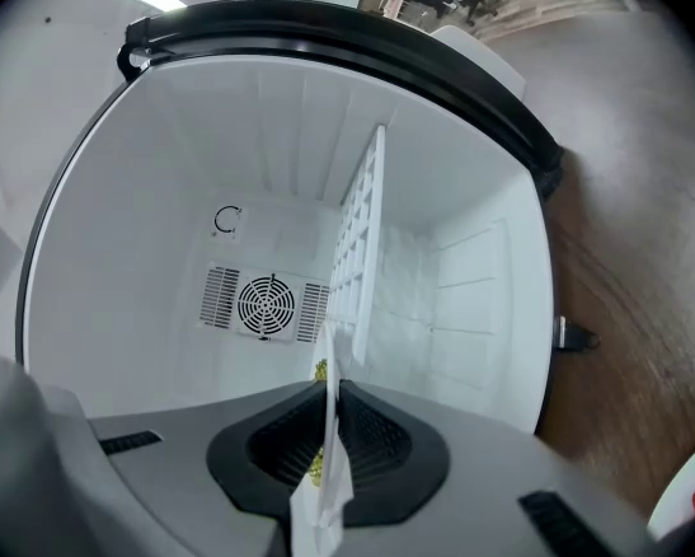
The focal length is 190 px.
farther-by pixel (x=458, y=265) vs pixel (x=334, y=398): 6.3 inches
pixel (x=383, y=410) distance from pixel (x=346, y=137): 9.0 inches
line length pixel (x=458, y=265) to pixel (x=334, y=398): 9.7 inches
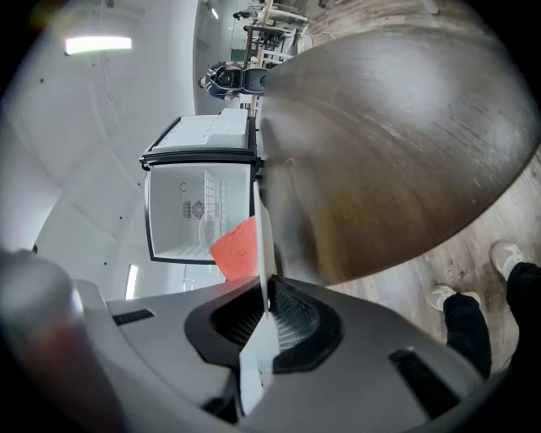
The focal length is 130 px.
farther-by pixel (x=164, y=271) vs pixel (x=185, y=156): 88.7 inches
pixel (x=184, y=262) distance from the open fridge at (x=183, y=216): 11.2 inches
line length pixel (x=164, y=271) to pixel (x=222, y=153): 151.0 inches
